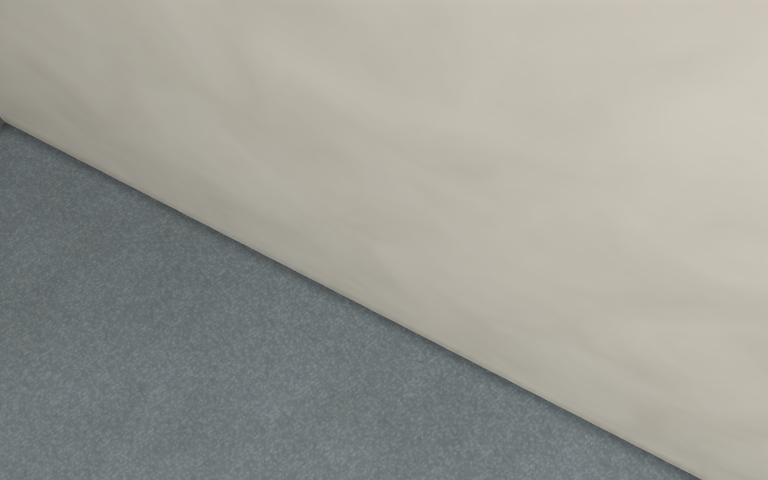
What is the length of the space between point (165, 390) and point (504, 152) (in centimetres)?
153.8

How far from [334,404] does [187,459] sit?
0.468 meters

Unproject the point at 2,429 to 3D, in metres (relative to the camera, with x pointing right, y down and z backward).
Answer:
(-1.154, 0.573, -2.162)

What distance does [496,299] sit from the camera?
168.2cm

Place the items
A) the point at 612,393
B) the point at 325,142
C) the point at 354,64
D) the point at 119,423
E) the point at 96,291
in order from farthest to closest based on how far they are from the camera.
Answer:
the point at 96,291 > the point at 119,423 > the point at 612,393 > the point at 325,142 > the point at 354,64

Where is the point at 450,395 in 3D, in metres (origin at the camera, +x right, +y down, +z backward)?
(0.209, 0.489, -2.247)

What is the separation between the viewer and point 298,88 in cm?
124.4

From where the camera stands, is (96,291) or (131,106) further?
(96,291)

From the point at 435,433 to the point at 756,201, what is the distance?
1481mm

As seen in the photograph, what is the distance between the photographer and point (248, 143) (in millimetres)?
1582

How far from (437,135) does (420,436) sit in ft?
4.270

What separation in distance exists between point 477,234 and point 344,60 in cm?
48.2

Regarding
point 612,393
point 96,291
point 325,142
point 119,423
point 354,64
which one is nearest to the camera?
point 354,64

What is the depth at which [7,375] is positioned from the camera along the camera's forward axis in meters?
2.219

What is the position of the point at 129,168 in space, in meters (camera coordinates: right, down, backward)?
(-0.804, -0.226, -2.259)

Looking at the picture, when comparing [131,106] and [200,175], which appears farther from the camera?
[200,175]

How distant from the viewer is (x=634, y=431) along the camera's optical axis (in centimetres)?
208.4

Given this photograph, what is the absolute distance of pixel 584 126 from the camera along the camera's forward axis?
0.948 metres

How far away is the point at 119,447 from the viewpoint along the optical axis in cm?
215.6

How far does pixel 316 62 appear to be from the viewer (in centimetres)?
113.8

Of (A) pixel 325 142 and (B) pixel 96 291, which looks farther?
(B) pixel 96 291

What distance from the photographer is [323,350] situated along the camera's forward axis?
2.283m

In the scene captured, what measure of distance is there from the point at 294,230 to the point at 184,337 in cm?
59.5
